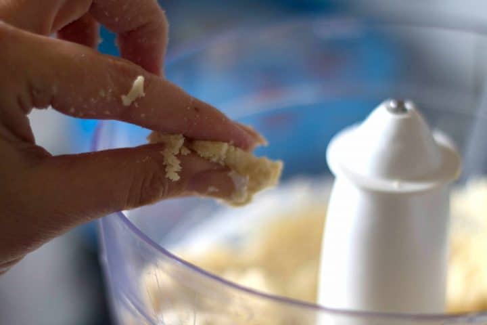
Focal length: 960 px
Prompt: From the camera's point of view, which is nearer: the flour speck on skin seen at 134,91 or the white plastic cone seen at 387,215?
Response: The flour speck on skin.

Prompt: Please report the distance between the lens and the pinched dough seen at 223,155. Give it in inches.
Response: 13.3in.

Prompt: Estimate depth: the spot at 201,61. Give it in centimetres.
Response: 50.0cm.

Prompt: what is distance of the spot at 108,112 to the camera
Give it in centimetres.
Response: 30.5cm.

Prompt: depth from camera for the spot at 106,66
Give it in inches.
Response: 11.8in.

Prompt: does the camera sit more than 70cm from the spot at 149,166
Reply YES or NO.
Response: NO.

